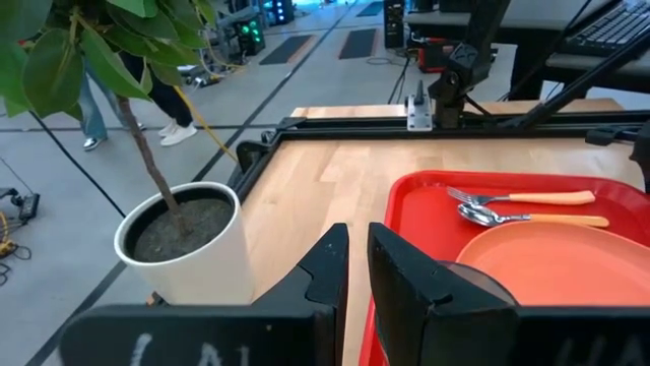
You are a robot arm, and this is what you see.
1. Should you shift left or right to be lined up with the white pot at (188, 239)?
left
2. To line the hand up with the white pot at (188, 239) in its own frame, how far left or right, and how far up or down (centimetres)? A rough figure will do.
16 cm left and 12 cm down
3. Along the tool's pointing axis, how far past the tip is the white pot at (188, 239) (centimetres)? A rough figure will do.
about 22 cm
